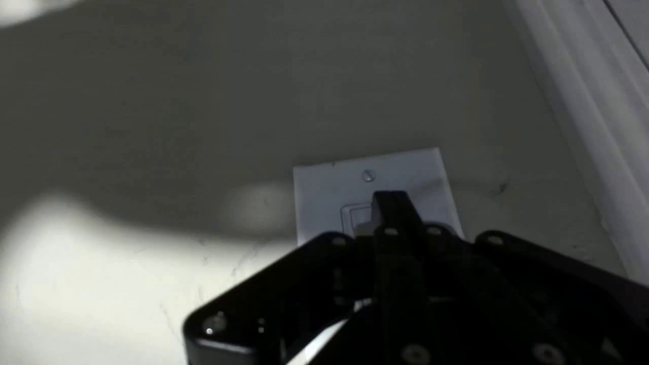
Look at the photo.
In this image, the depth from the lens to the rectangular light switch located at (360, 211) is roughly 18 cm.
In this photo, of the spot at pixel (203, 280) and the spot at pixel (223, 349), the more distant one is the spot at pixel (203, 280).
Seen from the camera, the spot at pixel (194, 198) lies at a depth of 19 cm.
